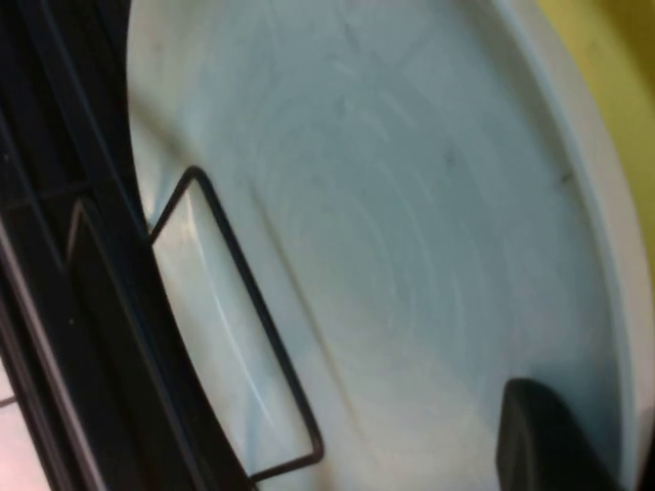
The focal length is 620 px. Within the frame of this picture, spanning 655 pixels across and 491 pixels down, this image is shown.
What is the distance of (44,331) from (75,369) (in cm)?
1.8

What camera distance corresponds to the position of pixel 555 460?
0.279ft

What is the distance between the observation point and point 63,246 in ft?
0.794

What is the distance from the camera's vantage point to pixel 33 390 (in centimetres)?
22.4

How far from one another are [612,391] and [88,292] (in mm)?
193

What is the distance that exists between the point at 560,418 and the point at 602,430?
18 millimetres

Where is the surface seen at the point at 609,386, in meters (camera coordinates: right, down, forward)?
(0.048, 0.022, 0.104)

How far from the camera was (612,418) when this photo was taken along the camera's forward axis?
10.5 centimetres

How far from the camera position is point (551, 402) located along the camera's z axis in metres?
0.102

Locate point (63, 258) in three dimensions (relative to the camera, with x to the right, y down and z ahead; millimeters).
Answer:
(-99, 2, 241)

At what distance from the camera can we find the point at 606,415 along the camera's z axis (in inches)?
4.21

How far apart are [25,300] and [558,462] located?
203 mm

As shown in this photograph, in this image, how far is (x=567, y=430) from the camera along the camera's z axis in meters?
0.093

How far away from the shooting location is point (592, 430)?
4.32 inches

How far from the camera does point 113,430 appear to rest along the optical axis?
228 millimetres

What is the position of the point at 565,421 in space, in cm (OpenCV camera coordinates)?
(3.8, 2.6, 9.5)
